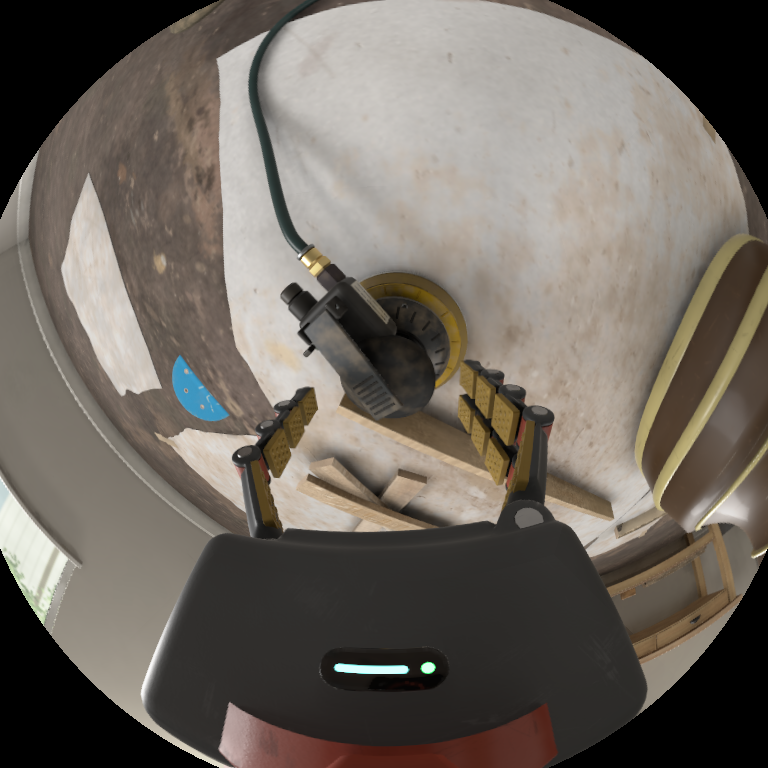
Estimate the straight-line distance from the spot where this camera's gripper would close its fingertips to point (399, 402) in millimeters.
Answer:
13

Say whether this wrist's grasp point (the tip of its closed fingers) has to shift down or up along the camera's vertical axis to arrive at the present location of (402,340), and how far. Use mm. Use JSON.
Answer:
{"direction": "up", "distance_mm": 43}

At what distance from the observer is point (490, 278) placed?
0.213m

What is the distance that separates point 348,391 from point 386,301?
8.6 centimetres

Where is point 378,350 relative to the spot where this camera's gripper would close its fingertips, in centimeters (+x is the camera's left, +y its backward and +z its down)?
(0.6, -1.3, -3.6)

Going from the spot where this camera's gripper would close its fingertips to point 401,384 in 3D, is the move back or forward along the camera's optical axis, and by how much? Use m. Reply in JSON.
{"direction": "forward", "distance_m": 0.024}

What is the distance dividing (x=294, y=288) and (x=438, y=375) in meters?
0.155

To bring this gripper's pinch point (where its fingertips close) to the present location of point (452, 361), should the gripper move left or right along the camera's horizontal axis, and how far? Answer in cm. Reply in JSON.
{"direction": "right", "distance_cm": 6.9}

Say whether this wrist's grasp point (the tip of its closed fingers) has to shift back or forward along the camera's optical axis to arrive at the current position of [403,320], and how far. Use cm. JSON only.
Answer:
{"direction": "forward", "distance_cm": 4.4}

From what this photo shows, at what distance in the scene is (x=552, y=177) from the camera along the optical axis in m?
0.138

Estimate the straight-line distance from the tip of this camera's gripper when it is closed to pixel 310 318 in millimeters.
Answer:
88

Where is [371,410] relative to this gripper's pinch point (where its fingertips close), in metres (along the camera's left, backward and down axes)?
(0.012, -0.020, 0.009)

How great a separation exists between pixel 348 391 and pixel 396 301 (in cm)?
8.9

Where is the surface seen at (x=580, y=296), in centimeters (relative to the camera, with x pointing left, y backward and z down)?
(-20.8, -19.8, -9.2)

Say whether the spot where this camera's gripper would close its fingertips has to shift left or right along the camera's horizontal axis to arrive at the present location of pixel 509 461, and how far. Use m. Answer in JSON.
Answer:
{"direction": "right", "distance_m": 0.062}

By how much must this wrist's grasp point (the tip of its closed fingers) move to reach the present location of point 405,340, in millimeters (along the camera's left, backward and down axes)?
(-13, -15, -43)

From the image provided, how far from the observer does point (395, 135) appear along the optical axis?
0.478 feet

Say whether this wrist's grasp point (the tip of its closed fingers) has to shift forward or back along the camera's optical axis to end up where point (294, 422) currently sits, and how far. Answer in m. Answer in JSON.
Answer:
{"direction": "back", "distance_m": 0.032}

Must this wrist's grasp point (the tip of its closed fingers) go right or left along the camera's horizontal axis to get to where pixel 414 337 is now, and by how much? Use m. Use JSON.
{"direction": "right", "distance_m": 0.024}

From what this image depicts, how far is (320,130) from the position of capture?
0.146 m
